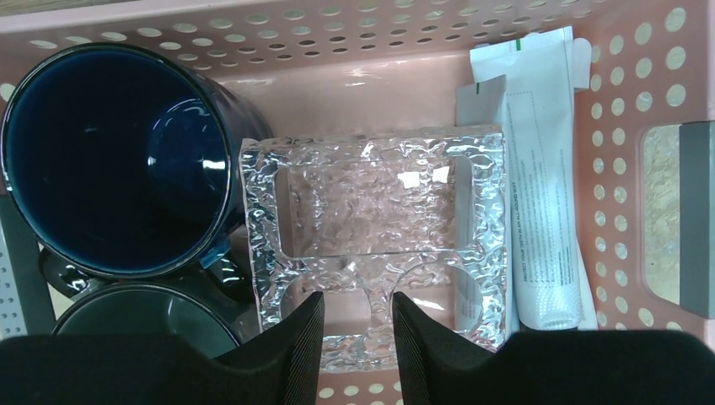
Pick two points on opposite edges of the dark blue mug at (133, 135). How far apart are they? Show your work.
Real size: about 8.8 cm
Edge pixels: (91, 272), (159, 55)
Size in pixels = sqrt((159 - 91)^2 + (272 - 55)^2) = 227 px
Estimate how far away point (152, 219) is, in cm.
19.3
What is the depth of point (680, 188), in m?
0.152
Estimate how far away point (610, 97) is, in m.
0.184
